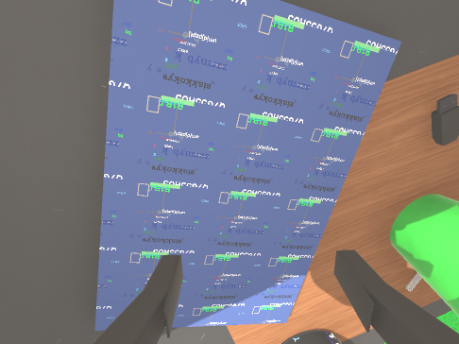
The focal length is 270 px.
how much distance between gripper fingers and the plug
a: 37 centimetres b: 19 centimetres c: 72 centimetres
b
How far should the hand move laterally to line up with the bolt?
a: right by 18 centimetres b: left by 18 centimetres
a
Are my finger tips less than 10 centimetres off from the book?
a: Yes b: No
a
Which way, up or down in its own camera frame, should the end effector shift to point directly at the bolt?
a: up b: down
b
Work out how far left or right the spot at pixel x=82, y=317 is from the claw.
a: right by 12 centimetres b: left by 12 centimetres
b
How far is the bolt in front of your fingers, counting only the direction they point?
a: 14 centimetres b: 9 centimetres c: 6 centimetres d: 4 centimetres
a
Tell the distance of the fingers tips to the spot at pixel x=283, y=188.
a: 5 centimetres b: 16 centimetres c: 3 centimetres d: 9 centimetres
d
how far to strafe and how far to raise or lower to aim at the spot at pixel x=218, y=309
a: left by 2 centimetres; up by 11 centimetres b: left by 2 centimetres; down by 11 centimetres
b
